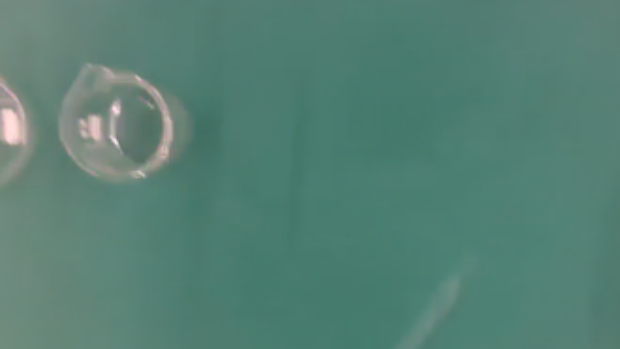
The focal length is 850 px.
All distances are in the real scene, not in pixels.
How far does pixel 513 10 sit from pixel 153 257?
242 millimetres

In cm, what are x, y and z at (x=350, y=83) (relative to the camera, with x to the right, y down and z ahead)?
(2.2, -5.0, 46.9)

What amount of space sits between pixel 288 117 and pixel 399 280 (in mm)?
110

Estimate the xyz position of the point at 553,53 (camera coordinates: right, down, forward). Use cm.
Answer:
(13.2, -6.6, 45.9)

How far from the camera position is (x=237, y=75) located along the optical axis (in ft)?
1.559

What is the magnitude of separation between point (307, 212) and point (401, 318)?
7.9cm

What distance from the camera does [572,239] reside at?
0.460 meters

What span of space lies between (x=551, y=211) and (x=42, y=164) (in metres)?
0.285

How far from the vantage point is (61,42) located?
48.5 centimetres

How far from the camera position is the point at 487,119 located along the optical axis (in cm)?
46.3

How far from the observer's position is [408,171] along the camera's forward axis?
467 millimetres

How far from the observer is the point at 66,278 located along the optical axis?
48.8 centimetres

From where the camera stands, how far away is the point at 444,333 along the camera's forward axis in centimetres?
46.6

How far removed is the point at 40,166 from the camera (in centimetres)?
48.8

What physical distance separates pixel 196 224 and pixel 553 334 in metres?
0.209

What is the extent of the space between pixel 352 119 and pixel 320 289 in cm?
9.7

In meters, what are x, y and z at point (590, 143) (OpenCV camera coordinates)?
(0.153, -0.017, 0.458)

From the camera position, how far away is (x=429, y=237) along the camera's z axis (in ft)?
1.529
